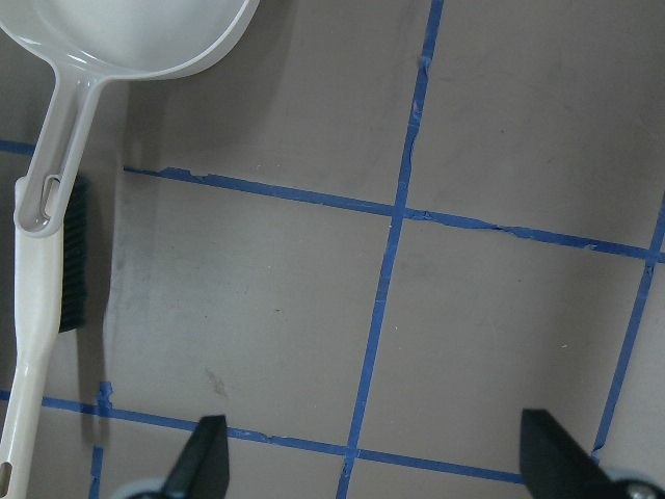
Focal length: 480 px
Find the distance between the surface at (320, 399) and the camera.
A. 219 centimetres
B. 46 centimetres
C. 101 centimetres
B
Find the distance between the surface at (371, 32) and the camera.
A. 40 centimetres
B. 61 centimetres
A
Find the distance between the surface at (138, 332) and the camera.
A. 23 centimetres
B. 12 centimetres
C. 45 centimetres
C
